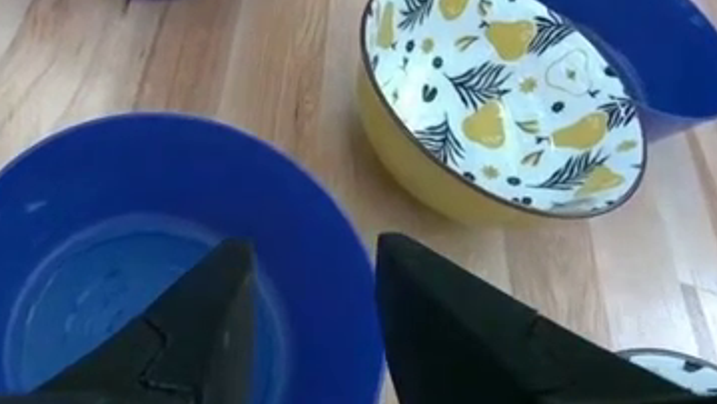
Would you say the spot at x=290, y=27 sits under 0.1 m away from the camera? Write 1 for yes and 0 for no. 0
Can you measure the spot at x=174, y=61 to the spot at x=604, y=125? Close to 0.185 m.
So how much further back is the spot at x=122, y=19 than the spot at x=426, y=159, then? By about 0.046 m.
